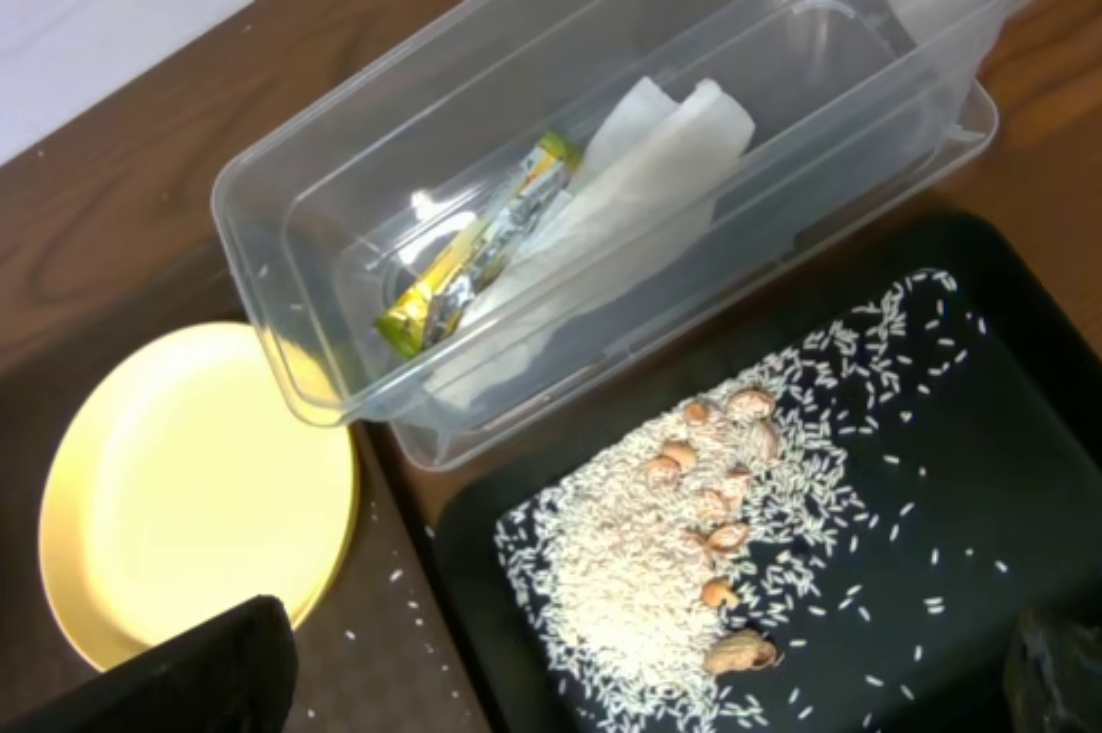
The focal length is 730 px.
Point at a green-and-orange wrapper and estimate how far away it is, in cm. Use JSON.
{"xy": [470, 246], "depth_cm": 35.2}
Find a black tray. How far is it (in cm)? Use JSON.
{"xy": [1051, 492], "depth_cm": 29.8}
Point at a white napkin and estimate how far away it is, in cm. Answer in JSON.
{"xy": [629, 166], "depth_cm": 34.4}
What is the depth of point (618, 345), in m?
0.34
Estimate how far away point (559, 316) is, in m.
0.30
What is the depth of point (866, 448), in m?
0.32
